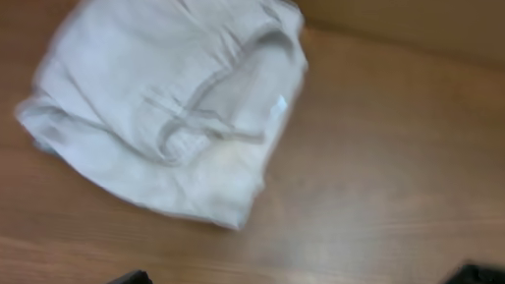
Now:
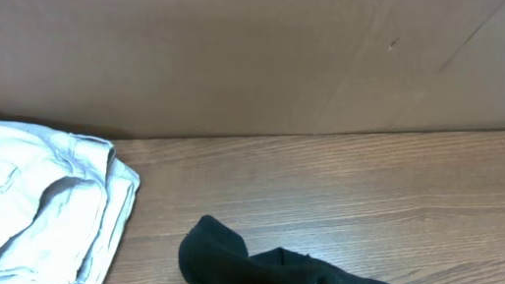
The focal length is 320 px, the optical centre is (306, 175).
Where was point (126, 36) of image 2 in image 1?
out of view
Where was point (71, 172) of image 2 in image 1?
[281, 28]
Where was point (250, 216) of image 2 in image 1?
[405, 125]
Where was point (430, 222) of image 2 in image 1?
out of view
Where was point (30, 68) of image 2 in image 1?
out of view
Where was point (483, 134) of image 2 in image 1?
out of view
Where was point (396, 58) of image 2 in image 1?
out of view
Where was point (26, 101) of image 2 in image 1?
out of view
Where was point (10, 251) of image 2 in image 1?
[210, 94]
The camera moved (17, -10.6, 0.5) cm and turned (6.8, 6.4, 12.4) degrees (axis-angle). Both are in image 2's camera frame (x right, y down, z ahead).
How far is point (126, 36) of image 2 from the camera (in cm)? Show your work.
Match in image 1: out of view, so can't triangulate
Estimated depth ≈ 32.4 cm
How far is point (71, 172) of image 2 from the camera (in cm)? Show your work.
Match in image 1: (281, 28)
Lens distortion: small
Without the rotation = (281, 28) rotated by (-6.8, -6.4, -12.4) degrees = (220, 81)
Disparity in x = 220 - 71 = 149 px
Pixels from centre = 220 - 306 = -86 px
Depth = (focal length × move right - pixels from centre × move ahead) / disparity = (320 × 17 - (-86) × 0.5) / 149 = (5440 - (-43)) / 149 = 5483 / 149 = 36.8 cm
